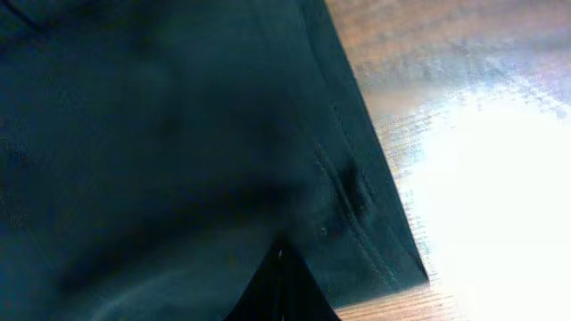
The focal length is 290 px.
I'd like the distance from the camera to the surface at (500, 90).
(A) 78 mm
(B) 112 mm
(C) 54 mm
A
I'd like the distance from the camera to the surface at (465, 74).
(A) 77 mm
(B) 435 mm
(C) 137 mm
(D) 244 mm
A
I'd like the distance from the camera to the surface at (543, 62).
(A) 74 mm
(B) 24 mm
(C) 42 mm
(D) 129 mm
A
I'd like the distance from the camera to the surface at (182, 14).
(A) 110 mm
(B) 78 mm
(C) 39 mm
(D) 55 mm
B
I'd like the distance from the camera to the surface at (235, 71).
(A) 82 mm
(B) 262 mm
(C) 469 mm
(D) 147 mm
A
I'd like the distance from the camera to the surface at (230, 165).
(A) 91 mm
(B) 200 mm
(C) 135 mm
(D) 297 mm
A
